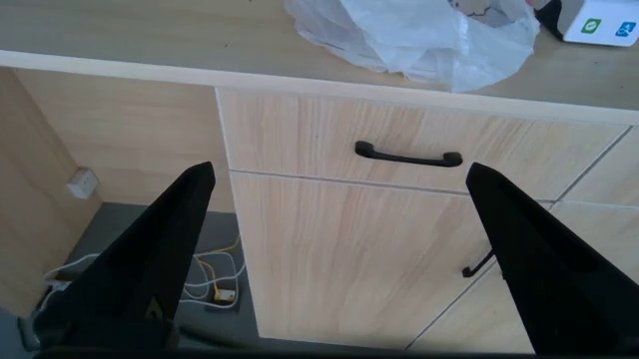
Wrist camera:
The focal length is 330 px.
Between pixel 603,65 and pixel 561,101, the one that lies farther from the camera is pixel 603,65.
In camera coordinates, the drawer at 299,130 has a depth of 15.3 inches.
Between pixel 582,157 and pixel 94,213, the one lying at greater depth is pixel 94,213.
